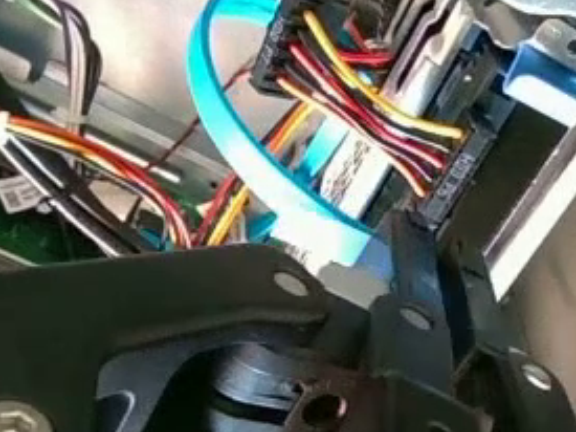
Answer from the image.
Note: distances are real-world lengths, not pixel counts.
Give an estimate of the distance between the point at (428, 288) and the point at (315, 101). 6.1 cm
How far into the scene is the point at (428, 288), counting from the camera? 13.7 cm
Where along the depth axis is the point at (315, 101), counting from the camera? 18.3 cm
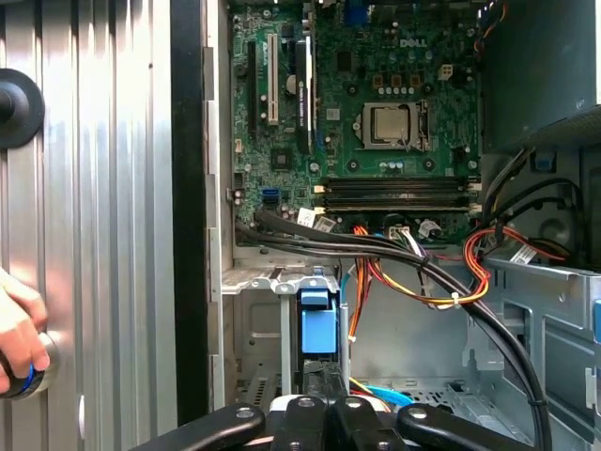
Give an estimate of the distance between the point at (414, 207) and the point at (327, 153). 10.0 cm
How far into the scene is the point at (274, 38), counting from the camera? 35.9 cm
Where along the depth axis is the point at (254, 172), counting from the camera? 37.1 cm
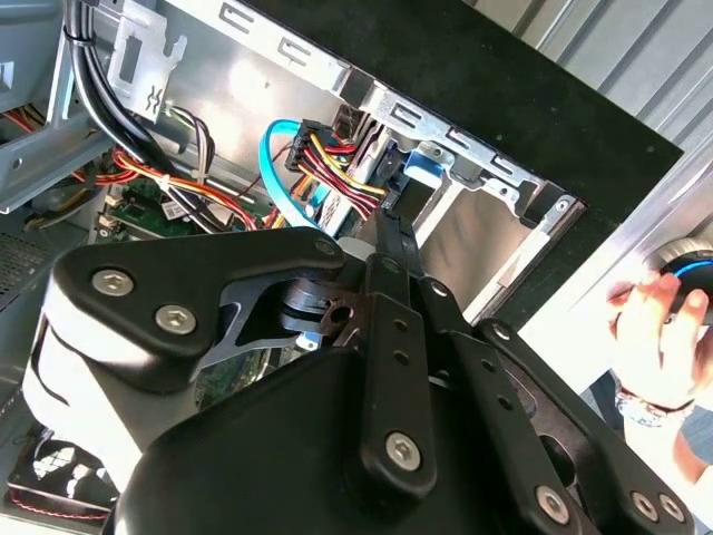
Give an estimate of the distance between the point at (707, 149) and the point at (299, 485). 42.3 cm
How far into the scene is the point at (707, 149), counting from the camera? 34.6 cm
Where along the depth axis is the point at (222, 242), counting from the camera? 9.7 cm
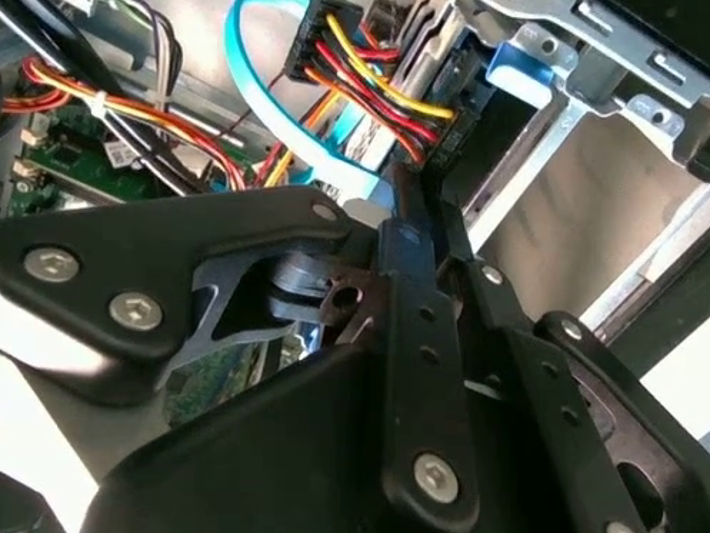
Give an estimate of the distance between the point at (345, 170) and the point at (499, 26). 5.5 cm
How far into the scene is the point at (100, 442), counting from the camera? 6.9 cm
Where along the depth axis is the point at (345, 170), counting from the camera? 15.7 cm
